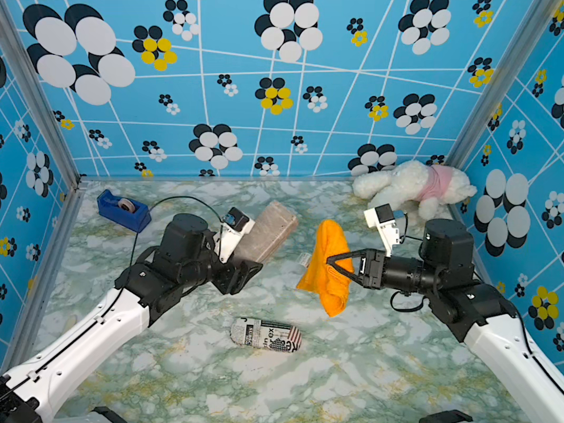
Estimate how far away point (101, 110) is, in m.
1.078
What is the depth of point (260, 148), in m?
1.193
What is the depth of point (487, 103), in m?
1.015
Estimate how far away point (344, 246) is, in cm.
70.3
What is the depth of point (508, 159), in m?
0.997
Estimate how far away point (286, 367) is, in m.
0.865
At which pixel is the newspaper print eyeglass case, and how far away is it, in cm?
(273, 335), 87.1 cm
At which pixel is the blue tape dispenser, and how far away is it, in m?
(127, 213), 1.072 m
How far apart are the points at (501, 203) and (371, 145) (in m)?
0.368
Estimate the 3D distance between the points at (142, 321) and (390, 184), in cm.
85.6
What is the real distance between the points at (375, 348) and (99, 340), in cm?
65.5
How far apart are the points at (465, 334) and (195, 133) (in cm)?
85.0
